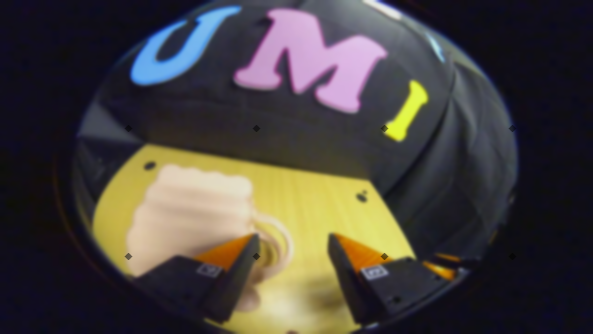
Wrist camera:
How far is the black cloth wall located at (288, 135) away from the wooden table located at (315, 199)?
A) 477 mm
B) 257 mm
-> B
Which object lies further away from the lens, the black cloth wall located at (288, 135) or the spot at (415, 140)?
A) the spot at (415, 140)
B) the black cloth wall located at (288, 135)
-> A
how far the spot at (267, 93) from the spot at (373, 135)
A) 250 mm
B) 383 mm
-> B
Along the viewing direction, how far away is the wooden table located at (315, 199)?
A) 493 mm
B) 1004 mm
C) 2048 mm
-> A
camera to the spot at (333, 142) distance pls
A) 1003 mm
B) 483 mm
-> B
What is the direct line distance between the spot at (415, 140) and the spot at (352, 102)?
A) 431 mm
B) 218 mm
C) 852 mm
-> A
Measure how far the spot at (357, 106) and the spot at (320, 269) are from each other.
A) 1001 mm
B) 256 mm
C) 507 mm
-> C
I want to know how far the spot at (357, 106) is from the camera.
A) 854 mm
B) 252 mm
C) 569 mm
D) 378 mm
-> D
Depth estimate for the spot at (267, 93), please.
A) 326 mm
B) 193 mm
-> A
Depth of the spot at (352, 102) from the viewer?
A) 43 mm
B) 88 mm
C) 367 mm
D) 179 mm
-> C
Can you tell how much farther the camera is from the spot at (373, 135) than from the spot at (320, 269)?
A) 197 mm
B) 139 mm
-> A
